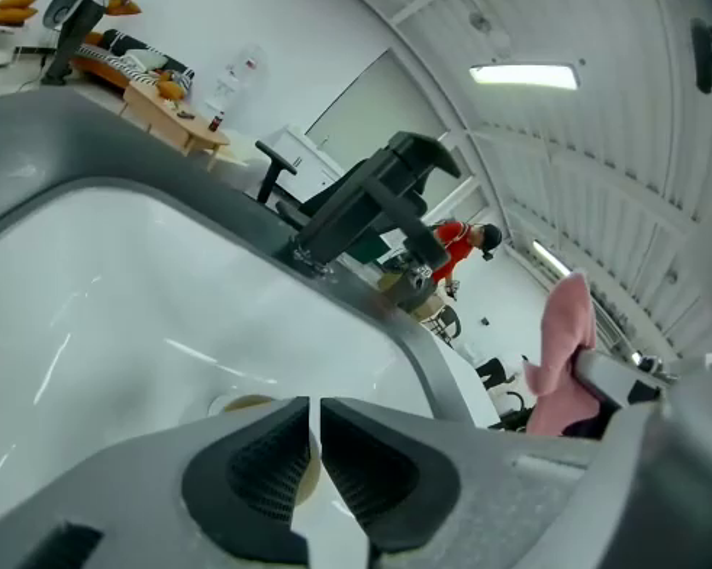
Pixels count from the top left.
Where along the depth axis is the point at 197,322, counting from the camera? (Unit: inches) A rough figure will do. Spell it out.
Seven inches.
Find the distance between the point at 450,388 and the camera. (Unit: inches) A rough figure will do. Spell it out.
Fifteen inches.
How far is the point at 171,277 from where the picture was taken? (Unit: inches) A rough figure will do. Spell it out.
Six inches.
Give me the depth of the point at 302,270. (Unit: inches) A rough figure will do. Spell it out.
Nine inches.
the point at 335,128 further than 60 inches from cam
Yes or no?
Yes.
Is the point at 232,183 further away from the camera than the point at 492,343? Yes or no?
No.
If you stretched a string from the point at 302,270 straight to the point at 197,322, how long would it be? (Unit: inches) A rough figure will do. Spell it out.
Five inches.
